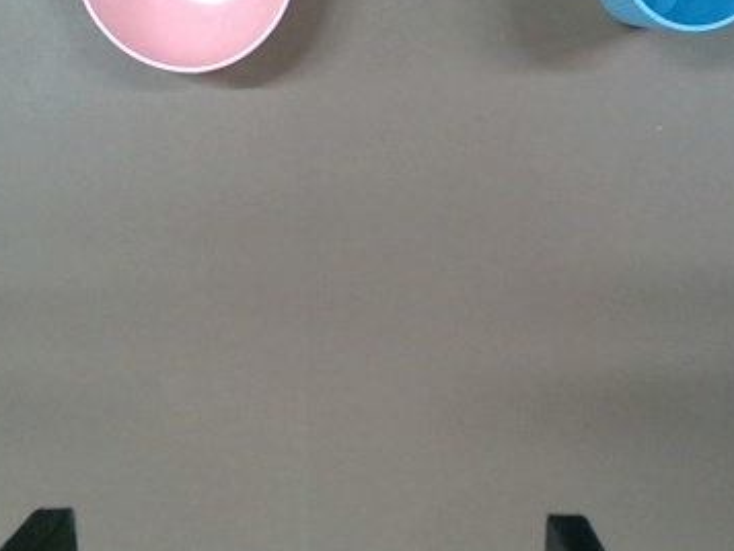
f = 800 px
Estimate, in the real 3D scene, the distance from point (x=379, y=190) to point (x=288, y=420). -> approx 18cm
Estimate depth: point (x=482, y=274). -> Around 55cm.
For this image, determine the depth of point (x=288, y=420). -> Looks like 58cm.
Quick one: depth of point (x=529, y=327)? -> The depth is 56cm.
From this vantage point, how far off is point (x=574, y=506)? -> It's roughly 58cm from the lens.
Depth estimate for point (x=379, y=190), please. -> It's 54cm away.
Compute the depth of point (x=508, y=482) in camera coordinates. -> The depth is 58cm.
